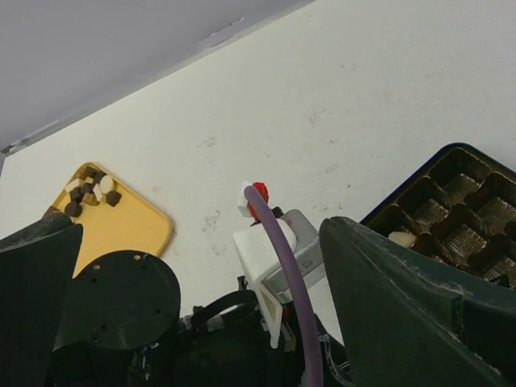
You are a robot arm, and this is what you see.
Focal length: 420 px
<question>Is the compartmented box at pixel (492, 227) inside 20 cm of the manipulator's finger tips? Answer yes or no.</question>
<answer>No</answer>
